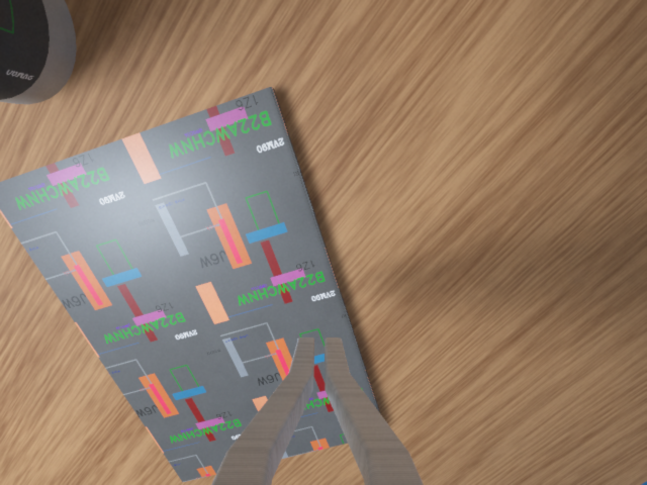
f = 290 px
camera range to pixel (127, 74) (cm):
14.6
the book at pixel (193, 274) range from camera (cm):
17.1
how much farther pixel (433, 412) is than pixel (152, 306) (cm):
4.1
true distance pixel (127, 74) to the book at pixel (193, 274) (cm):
10.8
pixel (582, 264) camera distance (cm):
18.1
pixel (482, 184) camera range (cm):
16.5
